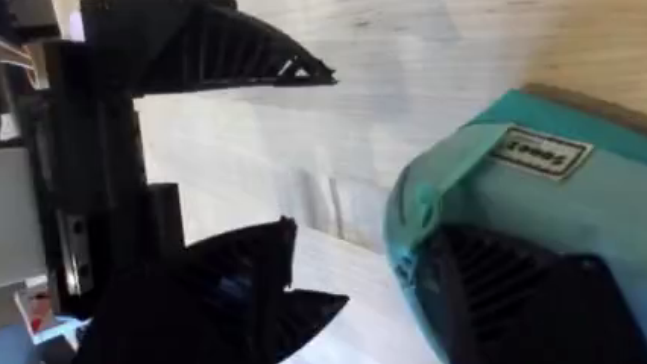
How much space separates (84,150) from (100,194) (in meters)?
0.021

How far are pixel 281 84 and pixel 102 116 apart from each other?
80 millimetres

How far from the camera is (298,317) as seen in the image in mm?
256

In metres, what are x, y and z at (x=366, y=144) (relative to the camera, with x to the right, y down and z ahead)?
(0.027, -0.023, 0.347)

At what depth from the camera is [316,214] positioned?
1.358 feet

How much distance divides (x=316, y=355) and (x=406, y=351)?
0.122 meters

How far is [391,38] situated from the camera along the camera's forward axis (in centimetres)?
30.7

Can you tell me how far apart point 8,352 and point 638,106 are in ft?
10.943

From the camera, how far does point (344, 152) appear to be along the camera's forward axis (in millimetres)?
367

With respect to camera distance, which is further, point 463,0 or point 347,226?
point 347,226

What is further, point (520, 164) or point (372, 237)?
point (372, 237)

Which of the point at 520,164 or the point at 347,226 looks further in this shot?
the point at 347,226

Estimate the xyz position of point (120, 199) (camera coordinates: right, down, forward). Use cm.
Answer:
(-9.2, 0.8, 26.0)

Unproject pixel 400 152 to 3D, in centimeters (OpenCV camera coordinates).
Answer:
(4.5, -1.7, 32.5)

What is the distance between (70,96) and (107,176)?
0.123ft

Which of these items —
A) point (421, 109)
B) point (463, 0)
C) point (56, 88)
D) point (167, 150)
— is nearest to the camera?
point (56, 88)

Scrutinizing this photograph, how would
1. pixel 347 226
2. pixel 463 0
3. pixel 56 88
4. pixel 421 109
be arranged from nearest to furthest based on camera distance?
1. pixel 56 88
2. pixel 463 0
3. pixel 421 109
4. pixel 347 226

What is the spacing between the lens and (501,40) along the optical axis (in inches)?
9.93

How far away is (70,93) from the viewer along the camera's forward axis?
0.234 m

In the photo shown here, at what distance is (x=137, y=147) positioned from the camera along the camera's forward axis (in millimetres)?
272

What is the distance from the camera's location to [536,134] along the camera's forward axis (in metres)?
0.216

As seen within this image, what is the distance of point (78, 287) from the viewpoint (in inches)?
9.77

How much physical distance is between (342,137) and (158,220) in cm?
13.4
